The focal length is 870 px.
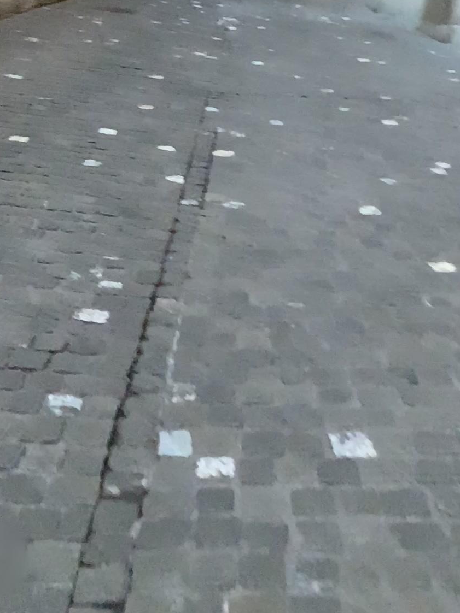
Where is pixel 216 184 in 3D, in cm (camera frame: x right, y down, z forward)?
(-6, -56, 401)

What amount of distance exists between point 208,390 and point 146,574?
72 cm

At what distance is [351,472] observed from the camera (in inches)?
81.2

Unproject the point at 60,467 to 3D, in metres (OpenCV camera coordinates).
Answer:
(-0.38, 0.36, 2.05)

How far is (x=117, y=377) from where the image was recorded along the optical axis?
7.98 feet

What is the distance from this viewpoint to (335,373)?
8.15 ft

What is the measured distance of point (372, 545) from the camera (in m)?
1.83

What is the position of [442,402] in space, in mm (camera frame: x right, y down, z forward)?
(574, 260, 2350)

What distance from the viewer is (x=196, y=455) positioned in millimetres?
2120

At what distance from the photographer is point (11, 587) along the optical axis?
1700 mm

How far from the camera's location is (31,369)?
2.42 metres

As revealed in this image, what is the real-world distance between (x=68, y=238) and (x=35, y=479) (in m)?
1.46

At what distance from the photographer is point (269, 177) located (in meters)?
4.16

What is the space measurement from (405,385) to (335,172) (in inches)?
80.7

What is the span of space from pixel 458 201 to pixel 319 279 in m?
1.20

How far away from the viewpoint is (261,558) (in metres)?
1.79
